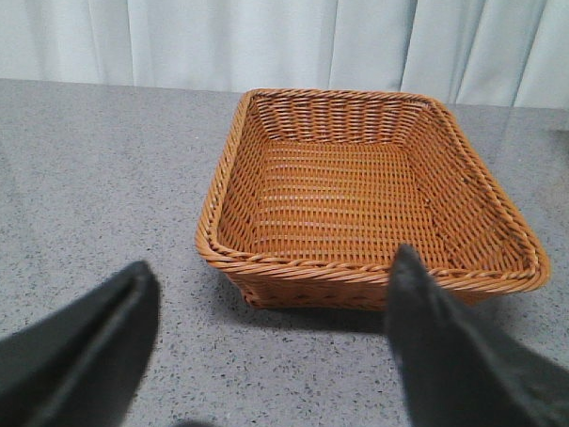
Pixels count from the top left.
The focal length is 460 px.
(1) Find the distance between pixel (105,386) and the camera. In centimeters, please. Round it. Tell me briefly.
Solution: I'd estimate 9 cm.
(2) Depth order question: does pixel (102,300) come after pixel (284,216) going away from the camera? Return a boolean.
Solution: False
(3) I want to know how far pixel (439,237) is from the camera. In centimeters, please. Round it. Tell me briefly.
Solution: 43 cm.
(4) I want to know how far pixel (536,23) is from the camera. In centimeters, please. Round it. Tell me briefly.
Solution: Roughly 69 cm.
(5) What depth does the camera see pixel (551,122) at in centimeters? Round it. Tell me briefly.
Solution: Roughly 70 cm.
